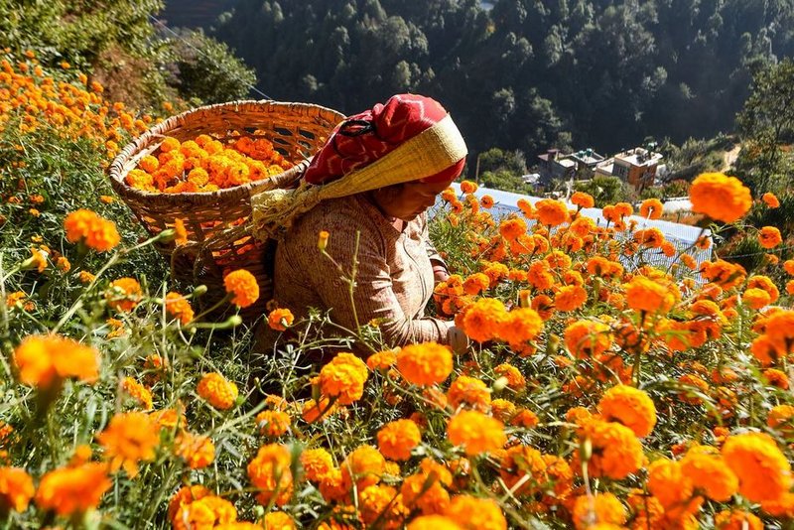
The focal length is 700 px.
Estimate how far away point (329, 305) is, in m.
1.57
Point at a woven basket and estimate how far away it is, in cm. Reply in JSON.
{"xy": [224, 202], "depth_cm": 158.2}
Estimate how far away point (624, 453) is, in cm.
88.4
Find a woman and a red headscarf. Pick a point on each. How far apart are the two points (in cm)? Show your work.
Woman: at (371, 223), depth ~ 159.8 cm
Red headscarf: at (377, 138), depth ~ 152.3 cm
Gap in the image plane ~ 18.3 cm
Depth gap = 159.8 - 152.3 = 7.5 cm
Distance = sqrt(gap in the image plane**2 + depth gap**2) = sqrt(18.3**2 + 7.5**2) = 19.8 cm
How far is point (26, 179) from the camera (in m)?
1.76
